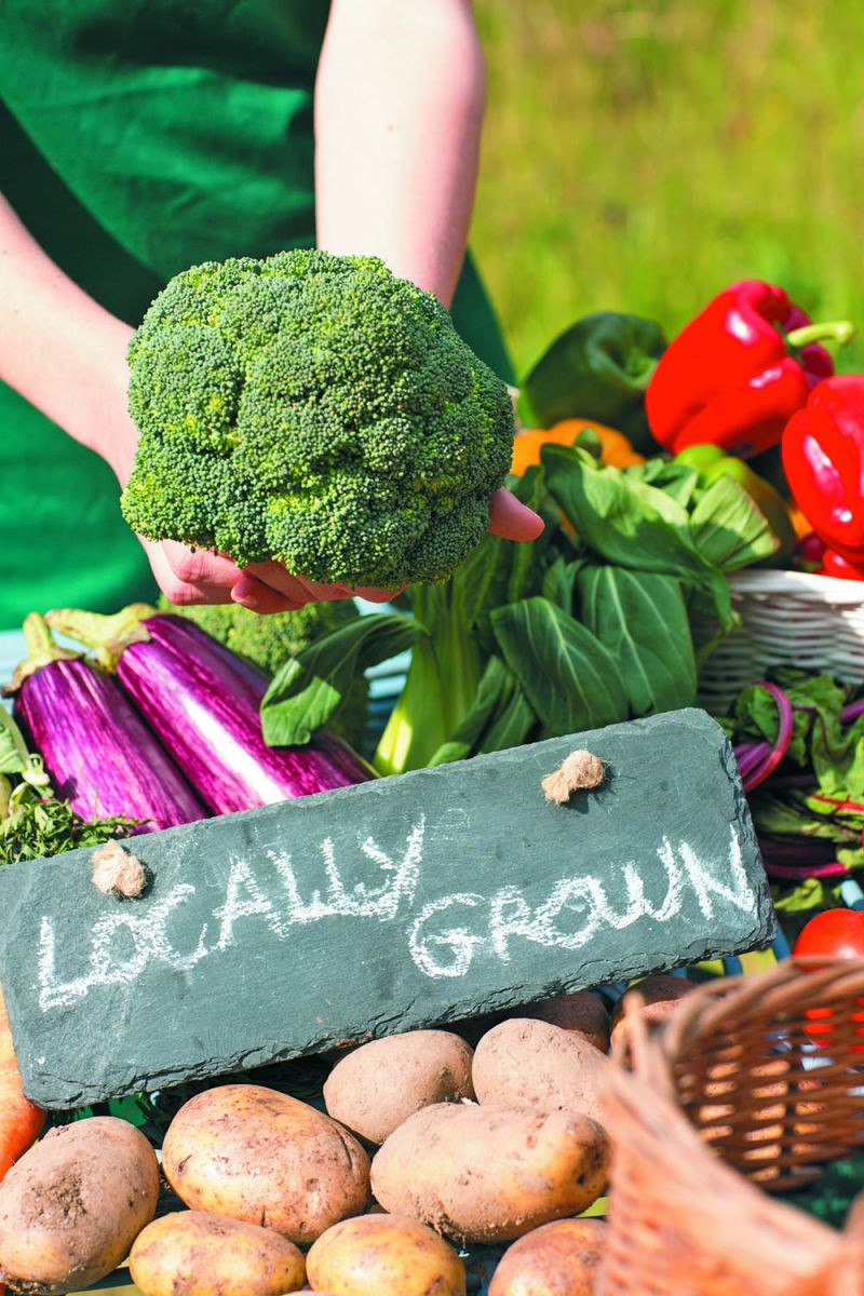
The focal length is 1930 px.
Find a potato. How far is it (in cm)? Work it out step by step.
Pixel: (491, 1168)
Endpoints: (372, 1175), (608, 1160)
Size in the image = √((608 − 372)² + (1175 − 1160)²) = 236 px
Physical size ≈ 8.9 cm
Depth = focal length × physical size ÷ size in the image = 1930 × 8.9 ÷ 236 = 72.8 cm
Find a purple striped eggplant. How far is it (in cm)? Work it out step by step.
Pixel: (207, 711)
Endpoints: (65, 609), (324, 791)
Size in the image = √((324 − 65)² + (791 − 609)²) = 317 px
Physical size ≈ 15.2 cm
Depth = focal length × physical size ÷ size in the image = 1930 × 15.2 ÷ 317 = 92.5 cm
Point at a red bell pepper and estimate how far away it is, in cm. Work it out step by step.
Pixel: (739, 372)
Endpoints: (656, 436), (845, 323)
Size in the image = √((845 − 656)² + (436 − 323)²) = 220 px
Physical size ≈ 12.6 cm
Depth = focal length × physical size ÷ size in the image = 1930 × 12.6 ÷ 220 = 110.5 cm
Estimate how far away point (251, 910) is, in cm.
79.1
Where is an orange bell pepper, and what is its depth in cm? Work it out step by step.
Pixel: (567, 436)
Endpoints: (513, 443), (643, 455)
Size in the image = √((643 − 513)² + (455 − 443)²) = 131 px
Physical size ≈ 7.5 cm
Depth = focal length × physical size ÷ size in the image = 1930 × 7.5 ÷ 131 = 110.5 cm
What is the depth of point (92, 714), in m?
0.917
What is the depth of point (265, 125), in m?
1.121
